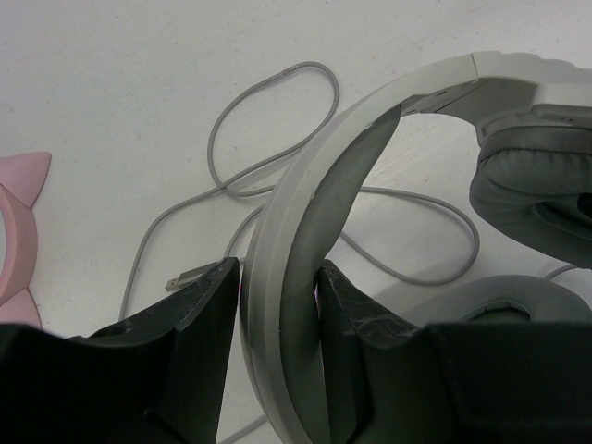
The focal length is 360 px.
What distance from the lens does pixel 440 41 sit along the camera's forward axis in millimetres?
311

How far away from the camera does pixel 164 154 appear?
0.319m

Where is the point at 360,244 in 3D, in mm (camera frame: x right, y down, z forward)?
(58, 16, 297)

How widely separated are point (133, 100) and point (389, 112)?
0.283m

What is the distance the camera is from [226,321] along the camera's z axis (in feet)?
0.405

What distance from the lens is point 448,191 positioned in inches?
11.64

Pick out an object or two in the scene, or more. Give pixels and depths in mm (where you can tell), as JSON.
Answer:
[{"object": "arched headband", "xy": [305, 203], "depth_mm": 114}, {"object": "thin grey cable", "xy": [266, 191]}]

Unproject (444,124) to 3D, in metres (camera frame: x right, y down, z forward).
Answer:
(0.130, -0.085, 0.302)

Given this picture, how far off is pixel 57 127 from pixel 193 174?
0.138 m

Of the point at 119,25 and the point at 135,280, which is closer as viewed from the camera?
the point at 135,280

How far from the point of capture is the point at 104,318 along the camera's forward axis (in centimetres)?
30.6

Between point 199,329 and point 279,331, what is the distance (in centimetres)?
3.9

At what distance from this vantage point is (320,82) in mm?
315

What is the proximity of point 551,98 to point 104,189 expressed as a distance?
32.2 cm

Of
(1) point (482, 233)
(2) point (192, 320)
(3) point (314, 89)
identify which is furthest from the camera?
(3) point (314, 89)

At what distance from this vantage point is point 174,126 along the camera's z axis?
1.053 feet

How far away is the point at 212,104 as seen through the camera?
320 mm

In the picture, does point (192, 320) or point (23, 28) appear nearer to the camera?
point (192, 320)
